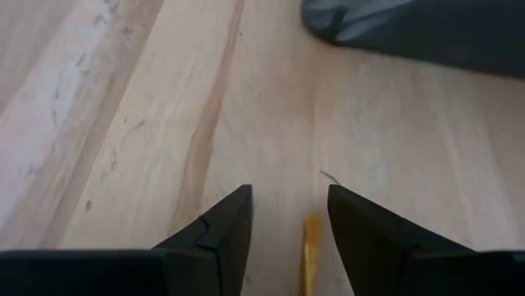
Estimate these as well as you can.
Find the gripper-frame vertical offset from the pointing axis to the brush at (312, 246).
down by 16 mm
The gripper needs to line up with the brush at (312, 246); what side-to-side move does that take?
right by 8 mm
